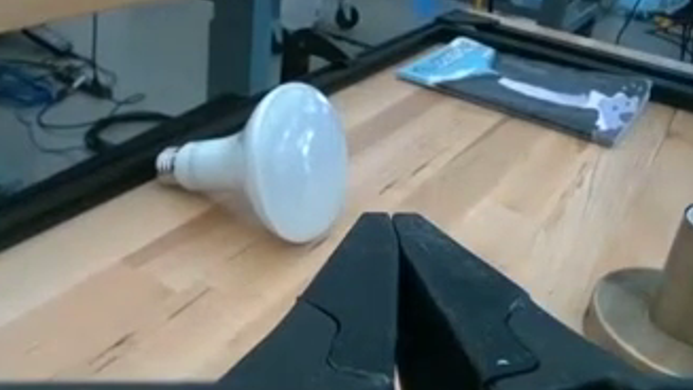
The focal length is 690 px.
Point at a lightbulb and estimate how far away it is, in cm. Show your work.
Pixel: (278, 162)
Edge pixels: (245, 194), (299, 83)
Apparent span = √((299 - 245)² + (194 - 83)²) = 123 px
Real span ≈ 7.6 cm
Depth = focal length · real span / apparent span = 690 · 7.6 / 123 = 42.6 cm
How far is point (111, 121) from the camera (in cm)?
229.2
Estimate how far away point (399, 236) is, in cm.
9.6
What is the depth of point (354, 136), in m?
0.570
